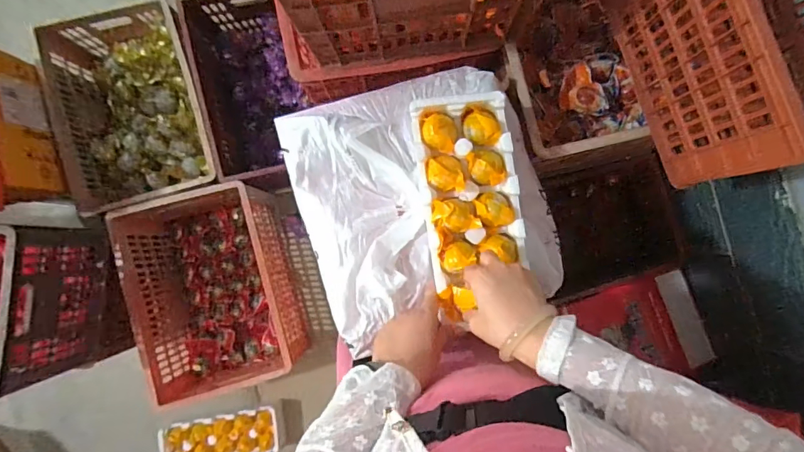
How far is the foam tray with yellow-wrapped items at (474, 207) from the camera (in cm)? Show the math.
Edge pixels: (425, 99), (459, 323)
True size ≈ 28.4 cm
Apparent size = √((459 - 425)² + (323 - 99)²) = 227 px
Focal length ≈ 450 px
Distance = focal length × true size / apparent size = 450 × 28.4 / 227 = 56.3 cm
